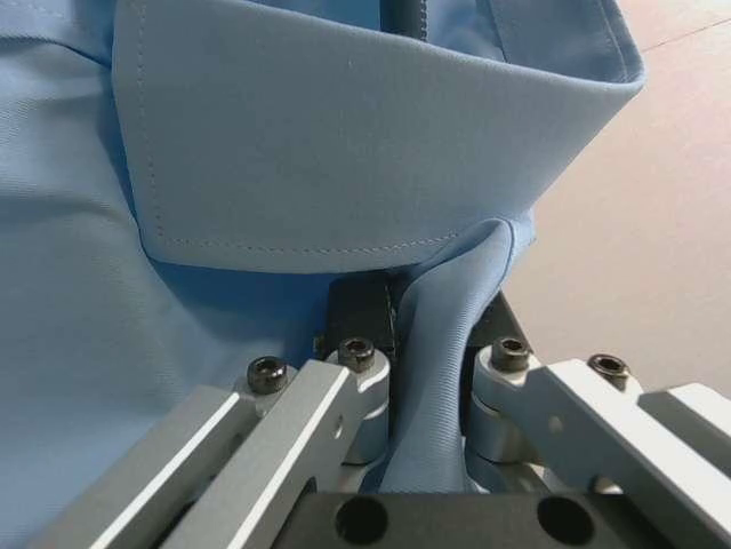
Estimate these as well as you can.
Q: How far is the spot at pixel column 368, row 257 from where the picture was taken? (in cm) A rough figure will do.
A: About 19 centimeters.
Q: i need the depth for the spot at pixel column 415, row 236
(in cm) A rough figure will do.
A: About 19 centimeters.
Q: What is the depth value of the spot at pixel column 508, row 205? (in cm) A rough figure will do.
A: About 19 centimeters.
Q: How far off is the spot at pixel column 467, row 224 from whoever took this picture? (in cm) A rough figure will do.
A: About 19 centimeters.
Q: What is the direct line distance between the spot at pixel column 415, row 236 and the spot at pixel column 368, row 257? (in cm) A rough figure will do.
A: About 2 centimeters.
